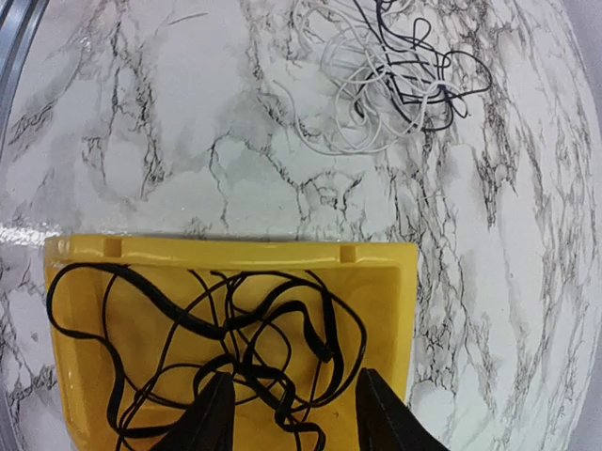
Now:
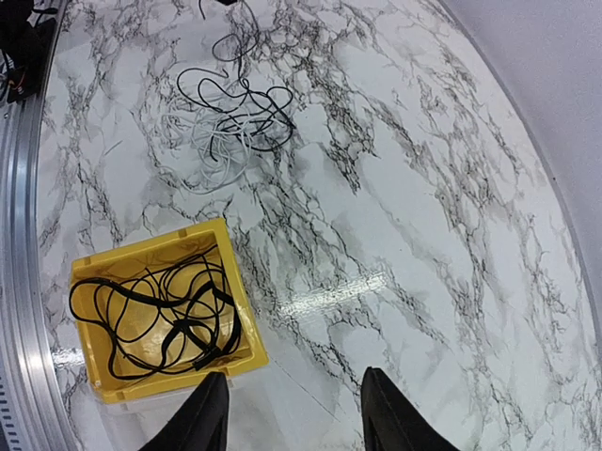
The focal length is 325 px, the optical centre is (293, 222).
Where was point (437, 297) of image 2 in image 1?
[508, 367]
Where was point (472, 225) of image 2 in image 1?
[554, 299]
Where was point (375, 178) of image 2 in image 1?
[508, 219]
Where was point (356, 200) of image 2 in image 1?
[487, 238]
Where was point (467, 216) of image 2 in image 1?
[554, 289]
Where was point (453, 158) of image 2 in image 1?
[563, 223]
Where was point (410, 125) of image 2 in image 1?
[545, 169]
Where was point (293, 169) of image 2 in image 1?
[441, 169]
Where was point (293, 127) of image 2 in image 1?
[452, 112]
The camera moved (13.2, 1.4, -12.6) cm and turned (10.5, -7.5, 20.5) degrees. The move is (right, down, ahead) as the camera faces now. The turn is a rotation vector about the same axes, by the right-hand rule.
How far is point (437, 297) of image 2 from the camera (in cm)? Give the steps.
Match in image 1: (508, 367)
Lens distortion: too large to triangulate
Estimated depth: about 32.3 cm
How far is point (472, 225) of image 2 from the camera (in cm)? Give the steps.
Match in image 1: (554, 299)
Lens distortion: too large to triangulate
Estimated depth: about 35.1 cm
